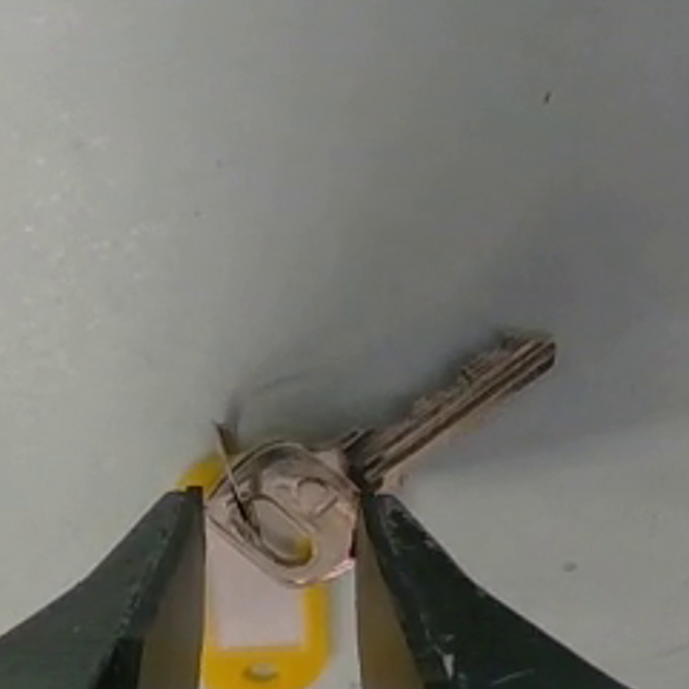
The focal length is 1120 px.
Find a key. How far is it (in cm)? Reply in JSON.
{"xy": [378, 455], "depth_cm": 15.4}
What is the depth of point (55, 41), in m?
0.128
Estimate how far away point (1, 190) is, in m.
0.139
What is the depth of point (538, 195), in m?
0.137
